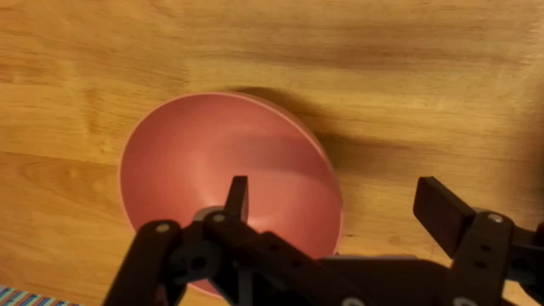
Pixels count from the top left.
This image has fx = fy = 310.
Q1. Give me the range from the camera to the spot at [26, 85]. Report lengths in cm. Just the number.
A1. 30.8

Q2. I'm wondering how far the spot at [57, 183] is from the spot at [26, 85]. Report lengths in cm. Just the number.
A2. 10.9

Q3. What is the depth value of the spot at [449, 29]? Report lengths in cm. Just the number.
A3. 21.0

Q4. Compute the depth of the spot at [420, 236] in camera coordinates. Report lengths in cm. Just the number.
A4. 27.0

Q5. Work out which of the spot at [107, 166] and the spot at [88, 264] is closer to the camera.
A5. spot at [107, 166]

Q6. distance the spot at [107, 166] and the spot at [112, 256]
Report lengths in cm. Just the number.
A6. 11.9

